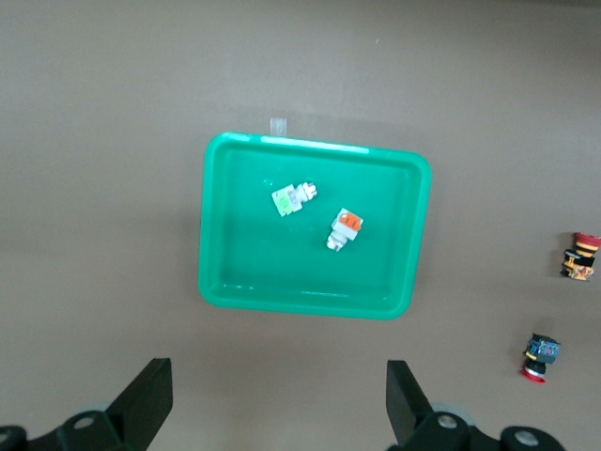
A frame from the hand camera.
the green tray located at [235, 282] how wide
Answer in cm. 33.3 centimetres
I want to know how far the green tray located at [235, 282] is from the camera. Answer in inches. 22.9 inches
